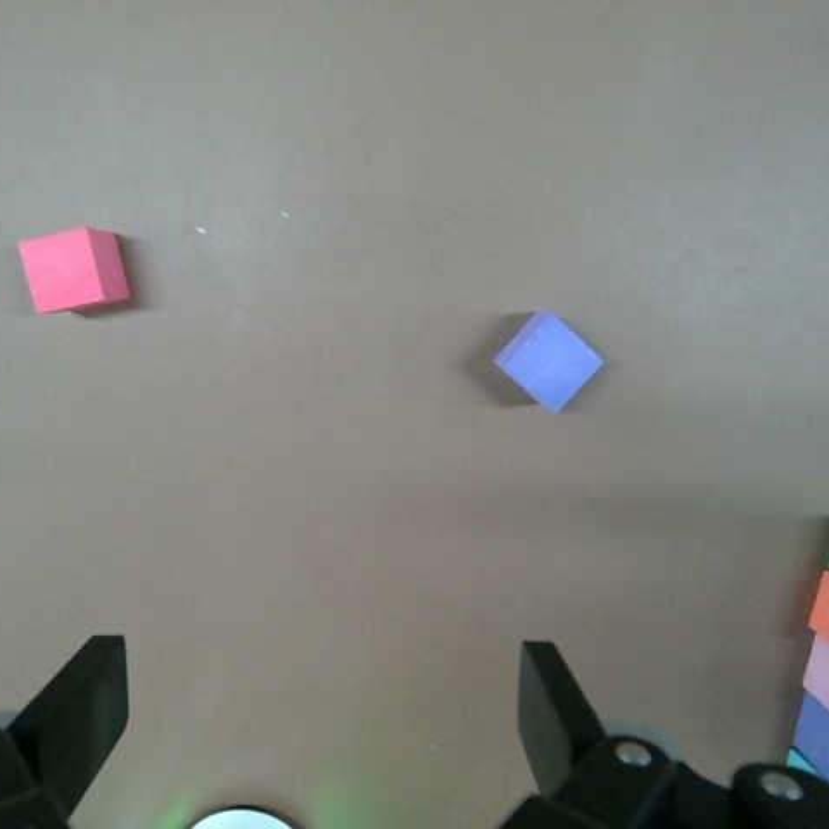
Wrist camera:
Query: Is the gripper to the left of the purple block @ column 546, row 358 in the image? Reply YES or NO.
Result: YES
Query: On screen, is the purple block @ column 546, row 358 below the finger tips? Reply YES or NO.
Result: NO
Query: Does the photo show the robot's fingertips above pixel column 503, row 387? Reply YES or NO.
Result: NO
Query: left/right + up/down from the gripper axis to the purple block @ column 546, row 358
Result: 0.157 meters to the right, 0.080 meters up
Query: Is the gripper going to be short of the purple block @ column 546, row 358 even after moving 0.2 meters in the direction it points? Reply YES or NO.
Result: YES
